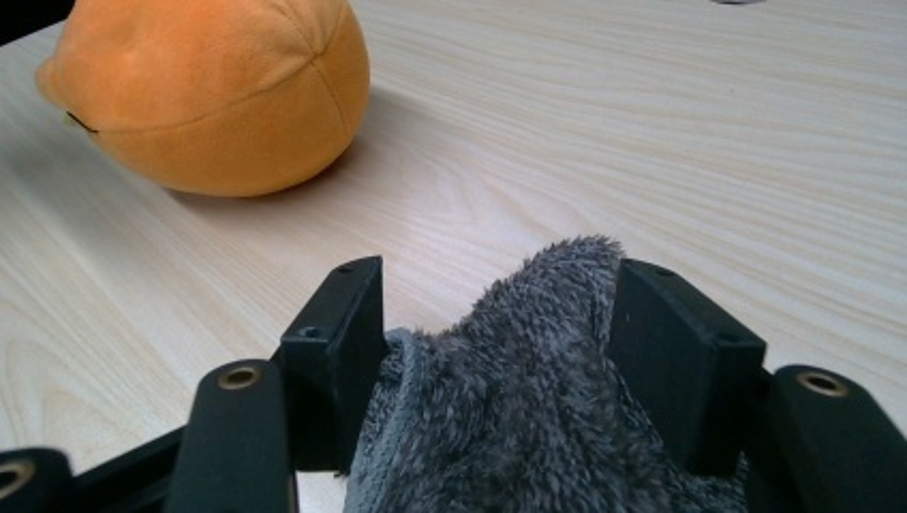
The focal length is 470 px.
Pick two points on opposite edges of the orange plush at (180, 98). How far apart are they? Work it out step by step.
Real size ≈ 14.0 cm
Edge pixels: (50, 98), (366, 98)
Apparent size = 366 − 50 = 316 px
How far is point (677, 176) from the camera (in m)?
0.214
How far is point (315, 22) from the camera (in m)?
0.190
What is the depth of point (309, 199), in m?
0.238
